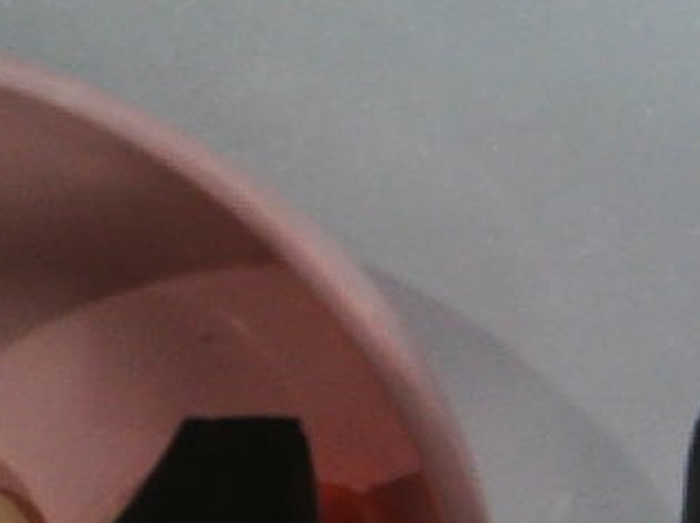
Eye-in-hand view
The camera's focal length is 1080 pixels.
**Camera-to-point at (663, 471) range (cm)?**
16.2 centimeters

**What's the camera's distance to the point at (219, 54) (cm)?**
17.4 centimeters

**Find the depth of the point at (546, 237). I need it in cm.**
16.3 centimeters

